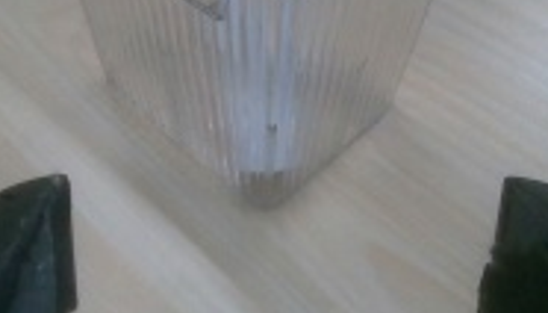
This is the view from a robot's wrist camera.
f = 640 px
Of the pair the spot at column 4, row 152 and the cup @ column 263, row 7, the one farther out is the spot at column 4, row 152.
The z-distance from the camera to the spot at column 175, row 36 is 0.197 metres.
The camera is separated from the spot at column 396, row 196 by 0.246 metres.
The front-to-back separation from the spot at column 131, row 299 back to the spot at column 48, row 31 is 0.075 metres.
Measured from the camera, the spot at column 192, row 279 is 0.221 metres away.
